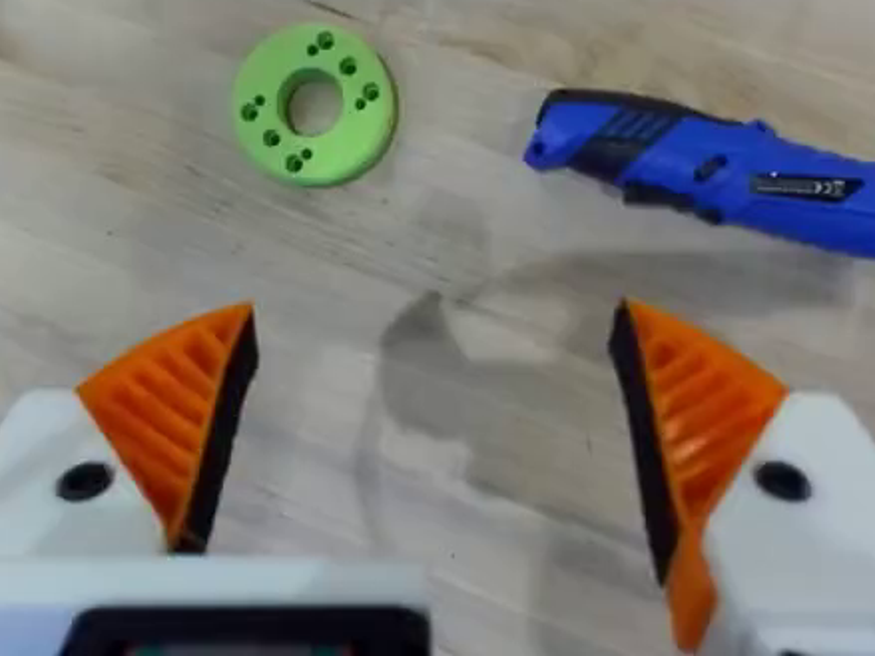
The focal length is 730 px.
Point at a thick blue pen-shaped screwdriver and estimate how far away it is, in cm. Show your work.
Pixel: (710, 166)
Endpoints: (748, 227), (770, 130)
Size in pixels = sqrt((770 - 748)^2 + (227 - 130)^2) = 99 px
Real size ≈ 4.8 cm
Distance = focal length * real size / size in pixels = 730 * 4.8 / 99 = 35.4 cm
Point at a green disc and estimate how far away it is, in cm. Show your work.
Pixel: (311, 50)
Endpoints: (232, 105), (395, 105)
Size in pixels = 395 - 232 = 163 px
Real size ≈ 9.1 cm
Distance = focal length * real size / size in pixels = 730 * 9.1 / 163 = 40.8 cm
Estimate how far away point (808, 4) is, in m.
0.39
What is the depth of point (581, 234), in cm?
40.2
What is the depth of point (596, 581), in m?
0.40
